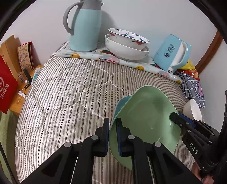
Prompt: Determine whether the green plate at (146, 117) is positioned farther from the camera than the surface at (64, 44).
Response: No.

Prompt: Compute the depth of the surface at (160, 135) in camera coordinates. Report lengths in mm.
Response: 141

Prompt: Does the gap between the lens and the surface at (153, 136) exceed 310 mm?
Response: No.

